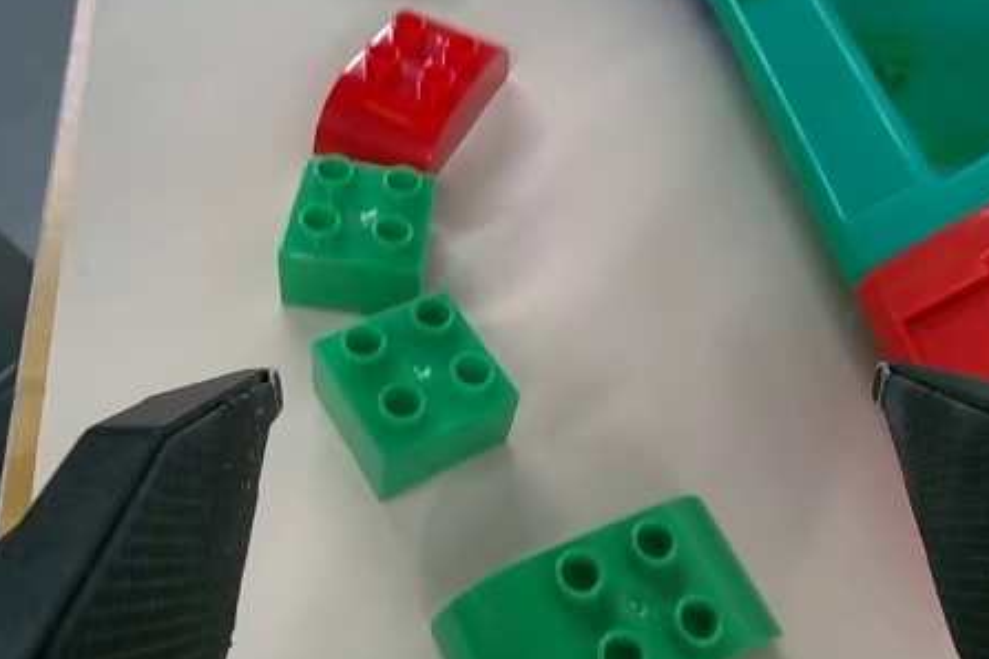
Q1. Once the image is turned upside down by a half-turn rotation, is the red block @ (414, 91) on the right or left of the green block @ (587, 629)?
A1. Right.

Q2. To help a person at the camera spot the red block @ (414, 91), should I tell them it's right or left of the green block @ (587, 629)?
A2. Left.

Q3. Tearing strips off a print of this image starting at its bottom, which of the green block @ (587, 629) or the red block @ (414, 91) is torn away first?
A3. The green block.

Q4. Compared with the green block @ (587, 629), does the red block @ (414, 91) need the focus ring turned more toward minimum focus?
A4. No.

